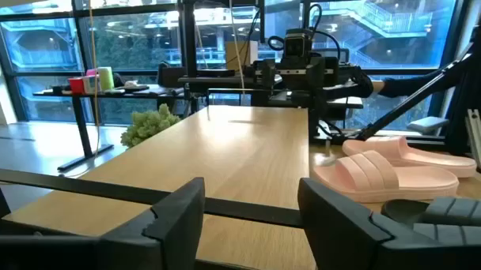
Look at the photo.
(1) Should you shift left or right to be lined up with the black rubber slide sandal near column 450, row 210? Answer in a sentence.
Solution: I'm going with right.
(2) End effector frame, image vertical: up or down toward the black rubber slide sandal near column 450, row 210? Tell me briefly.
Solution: Looks like down.
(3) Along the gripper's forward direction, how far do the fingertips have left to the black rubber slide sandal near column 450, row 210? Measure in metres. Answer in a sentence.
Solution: The black rubber slide sandal near column 450, row 210 is 0.179 meters ahead.
